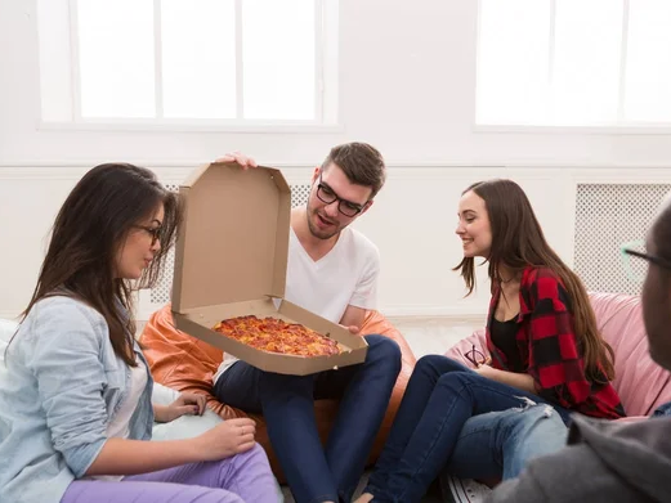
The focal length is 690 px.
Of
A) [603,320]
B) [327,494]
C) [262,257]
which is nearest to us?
[327,494]

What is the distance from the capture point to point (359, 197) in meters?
2.02

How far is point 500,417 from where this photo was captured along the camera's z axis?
5.63 feet

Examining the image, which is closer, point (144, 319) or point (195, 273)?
point (195, 273)

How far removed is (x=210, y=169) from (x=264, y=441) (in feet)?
2.61

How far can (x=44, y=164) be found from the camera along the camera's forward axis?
3.79 meters

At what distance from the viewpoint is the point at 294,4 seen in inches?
169

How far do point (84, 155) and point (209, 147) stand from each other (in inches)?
28.6

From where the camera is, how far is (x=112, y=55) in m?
4.23

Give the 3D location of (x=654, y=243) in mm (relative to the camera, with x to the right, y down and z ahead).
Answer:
(337, -8, 715)

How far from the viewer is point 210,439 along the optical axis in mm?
1442

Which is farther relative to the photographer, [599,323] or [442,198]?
[442,198]

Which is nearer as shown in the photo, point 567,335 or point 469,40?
point 567,335

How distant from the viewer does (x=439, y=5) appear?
407 centimetres

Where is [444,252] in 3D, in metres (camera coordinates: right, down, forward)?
(0.66, 0.01, 4.10)

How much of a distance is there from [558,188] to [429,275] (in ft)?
3.06

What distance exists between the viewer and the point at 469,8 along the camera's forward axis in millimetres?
4093

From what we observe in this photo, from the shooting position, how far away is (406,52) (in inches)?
161

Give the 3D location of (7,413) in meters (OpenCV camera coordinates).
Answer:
(-0.61, 0.30, 1.29)

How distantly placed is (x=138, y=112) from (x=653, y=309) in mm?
4003

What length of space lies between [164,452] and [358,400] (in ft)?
2.04

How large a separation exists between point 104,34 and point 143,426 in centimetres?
331

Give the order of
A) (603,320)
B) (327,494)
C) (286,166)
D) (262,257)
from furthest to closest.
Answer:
(286,166), (603,320), (262,257), (327,494)
